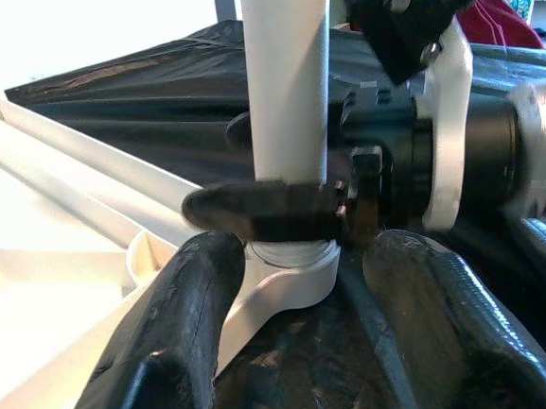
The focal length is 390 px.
Measured from the camera, the farther of the spot at x=64, y=76 and the spot at x=195, y=238 is the spot at x=64, y=76.
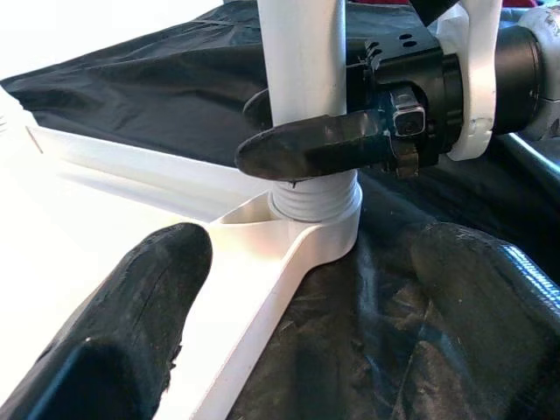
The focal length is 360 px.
Measured from the camera, the farther of the spot at x=526, y=58 and the spot at x=171, y=310 is the spot at x=526, y=58.
